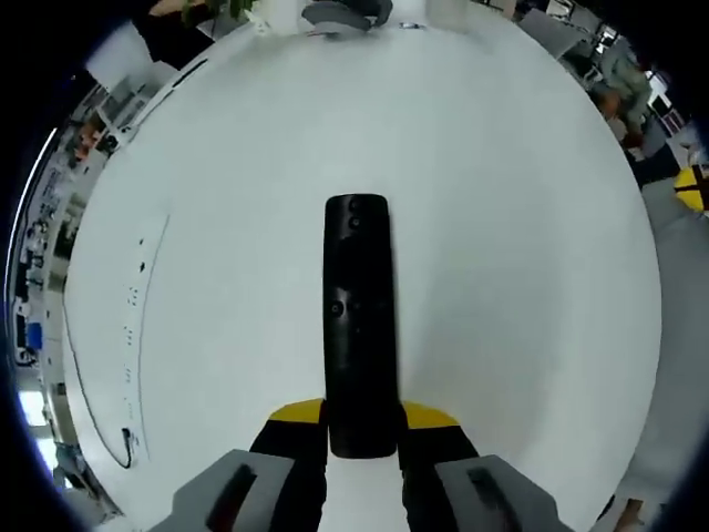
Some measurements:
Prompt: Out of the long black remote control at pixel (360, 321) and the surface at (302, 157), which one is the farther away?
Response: surface at (302, 157)

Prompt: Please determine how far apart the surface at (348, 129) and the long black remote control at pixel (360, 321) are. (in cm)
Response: 15.3

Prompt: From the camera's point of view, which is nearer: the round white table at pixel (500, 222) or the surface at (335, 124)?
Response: round white table at pixel (500, 222)

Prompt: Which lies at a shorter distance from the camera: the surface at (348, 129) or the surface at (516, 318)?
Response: surface at (516, 318)

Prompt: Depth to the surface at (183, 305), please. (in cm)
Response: 14.5

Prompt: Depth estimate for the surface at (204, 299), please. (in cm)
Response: 14.4

